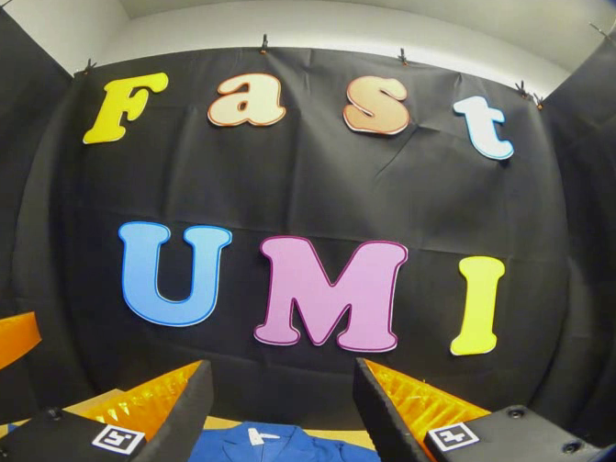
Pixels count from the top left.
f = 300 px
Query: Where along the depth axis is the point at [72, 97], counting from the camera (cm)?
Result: approximately 72.1 centimeters
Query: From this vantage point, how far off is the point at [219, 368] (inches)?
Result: approximately 27.4 inches
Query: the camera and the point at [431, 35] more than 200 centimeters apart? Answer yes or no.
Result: no
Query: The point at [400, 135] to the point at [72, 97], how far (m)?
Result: approximately 1.184 meters
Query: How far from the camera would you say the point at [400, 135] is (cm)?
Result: approximately 82.8 centimeters
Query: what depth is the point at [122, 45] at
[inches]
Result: approximately 36.1 inches
